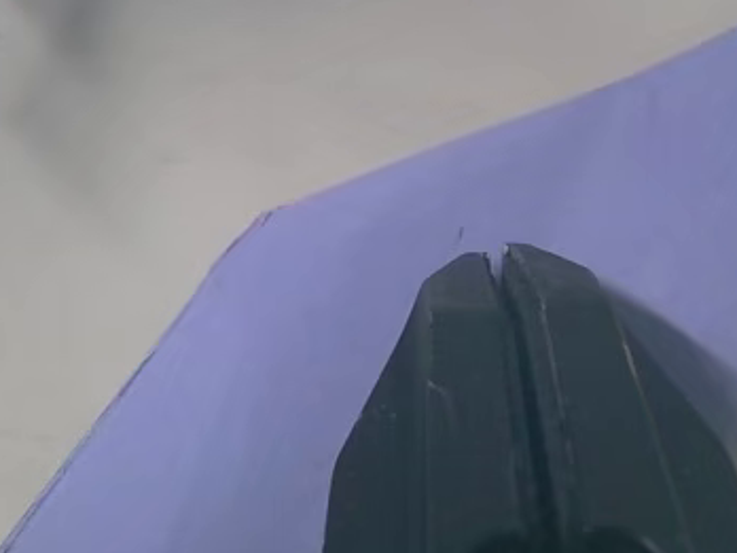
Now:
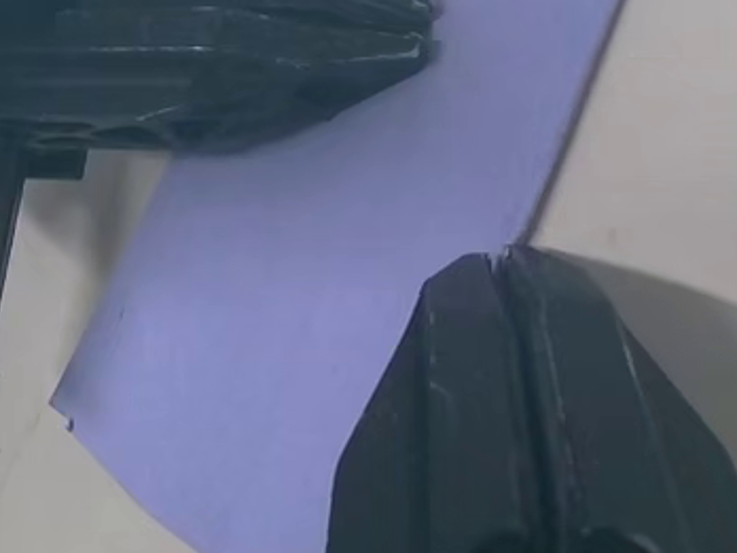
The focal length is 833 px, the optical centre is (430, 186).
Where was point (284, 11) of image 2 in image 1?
moved
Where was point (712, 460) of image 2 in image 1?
on the gripper
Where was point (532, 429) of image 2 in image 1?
on the gripper
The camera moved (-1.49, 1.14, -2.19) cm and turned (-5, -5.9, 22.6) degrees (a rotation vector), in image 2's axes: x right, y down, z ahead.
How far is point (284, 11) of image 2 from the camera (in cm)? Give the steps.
In image 1: it moved, so can't triangulate
Depth ≈ 11.3 cm
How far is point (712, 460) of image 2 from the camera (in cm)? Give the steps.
In image 1: it moves with the camera, so can't triangulate
Depth ≈ 6.5 cm
